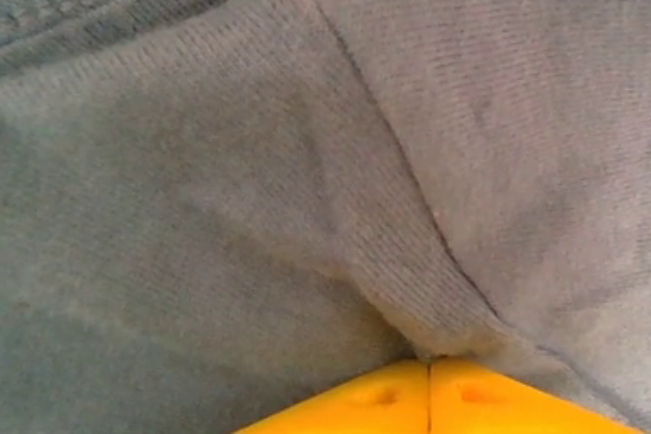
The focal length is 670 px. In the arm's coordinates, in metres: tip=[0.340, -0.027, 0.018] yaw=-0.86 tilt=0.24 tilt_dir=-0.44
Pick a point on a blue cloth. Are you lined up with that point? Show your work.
Blue cloth: pixel (570, 74)
Where the gripper would land: (429, 396)
Offset right in the picture: about 0.016 m
Offset up in the picture: about 0.046 m
Picture right, in the arm's axes = (cos(yaw), sin(yaw)) = (cos(-0.86), sin(-0.86)) = (0.652, -0.758)
Picture up, in the arm's axes = (-sin(yaw), cos(yaw)) = (0.758, 0.652)
Move = offset right * picture right + offset up * picture up = 0.016 * (0.652, -0.758) + 0.046 * (0.758, 0.652) = (0.045, 0.018) m
New position = tip + move = (0.340, -0.027) + (0.045, 0.018) = (0.385, -0.009) m
Length of the move = sqrt(0.045^2 + 0.018^2) = 0.048 m
Lined up (within 0.02 m)? 0.048 >= 0.02, so no
